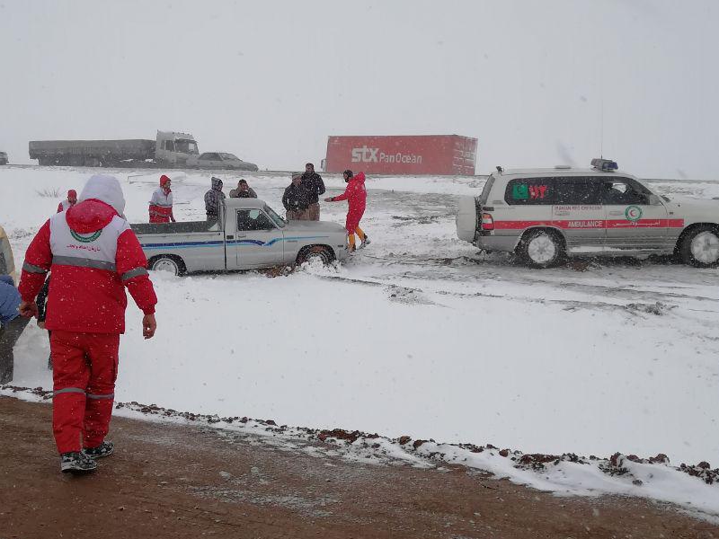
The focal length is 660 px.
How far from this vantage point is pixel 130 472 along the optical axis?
176 inches

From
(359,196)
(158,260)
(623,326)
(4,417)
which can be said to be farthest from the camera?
(359,196)

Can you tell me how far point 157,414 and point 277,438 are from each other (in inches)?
52.6

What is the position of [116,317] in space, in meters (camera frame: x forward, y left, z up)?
(4.45, 1.69, -0.33)

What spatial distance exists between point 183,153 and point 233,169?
2975mm

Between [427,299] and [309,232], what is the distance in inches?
130

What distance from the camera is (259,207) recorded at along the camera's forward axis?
1325 centimetres

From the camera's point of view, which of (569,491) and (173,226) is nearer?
(569,491)

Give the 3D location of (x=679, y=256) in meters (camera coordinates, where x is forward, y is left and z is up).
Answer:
(14.46, -6.79, 0.28)

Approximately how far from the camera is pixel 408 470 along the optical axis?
4.90 m

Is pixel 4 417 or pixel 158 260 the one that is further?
pixel 158 260

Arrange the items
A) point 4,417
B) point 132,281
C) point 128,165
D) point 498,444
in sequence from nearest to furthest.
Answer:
point 132,281
point 4,417
point 498,444
point 128,165

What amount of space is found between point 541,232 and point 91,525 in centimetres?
1232

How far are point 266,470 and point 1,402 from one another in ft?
10.0

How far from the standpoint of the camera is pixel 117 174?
2810cm

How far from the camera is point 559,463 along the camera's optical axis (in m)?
4.98

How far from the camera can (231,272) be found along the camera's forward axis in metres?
13.2

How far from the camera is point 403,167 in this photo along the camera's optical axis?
135 feet

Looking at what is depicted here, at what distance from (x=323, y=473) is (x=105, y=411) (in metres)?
1.62

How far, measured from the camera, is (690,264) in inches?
565

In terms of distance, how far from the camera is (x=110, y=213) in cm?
450

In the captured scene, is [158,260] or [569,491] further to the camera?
[158,260]

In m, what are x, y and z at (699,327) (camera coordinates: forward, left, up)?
(9.95, -4.95, -0.85)
